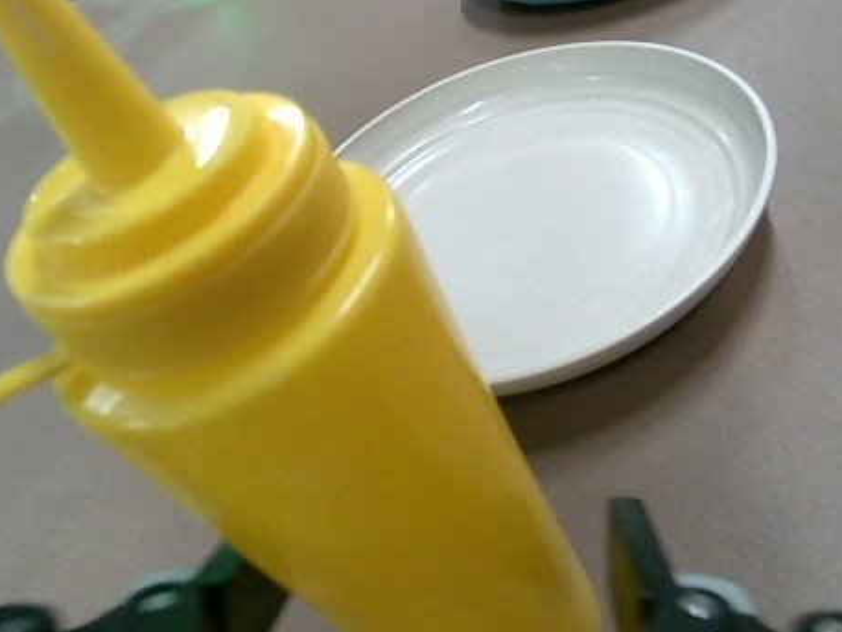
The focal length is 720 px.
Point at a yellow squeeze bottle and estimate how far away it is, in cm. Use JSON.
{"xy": [225, 277], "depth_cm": 6.8}
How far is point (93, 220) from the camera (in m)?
0.071
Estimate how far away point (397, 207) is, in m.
0.087
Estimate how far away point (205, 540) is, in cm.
22.8
